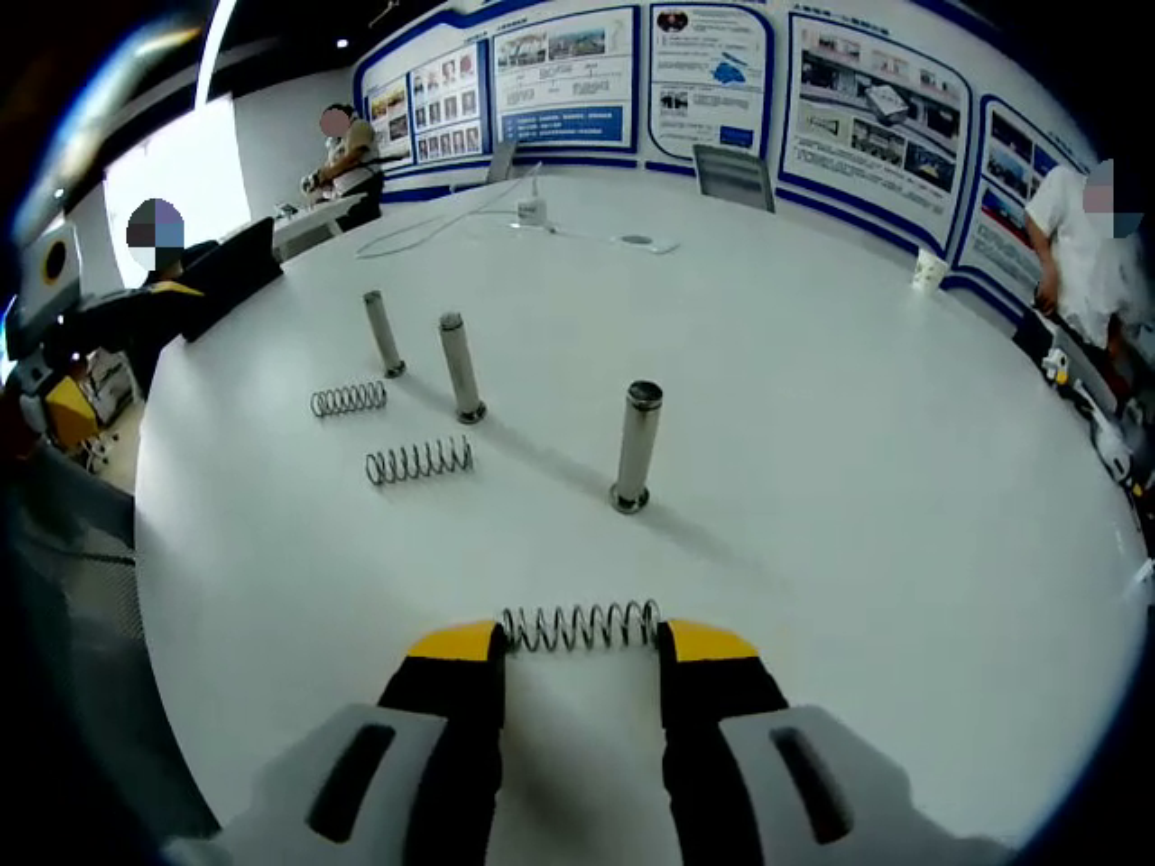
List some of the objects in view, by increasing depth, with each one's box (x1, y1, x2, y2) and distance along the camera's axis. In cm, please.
silver metal pin: [610, 381, 662, 514], 15.0 cm
silver metal pin: [439, 312, 487, 424], 18.8 cm
silver metal pin: [363, 290, 406, 379], 20.8 cm
gray chair: [693, 144, 776, 213], 109.8 cm
gray chair: [485, 139, 518, 186], 201.3 cm

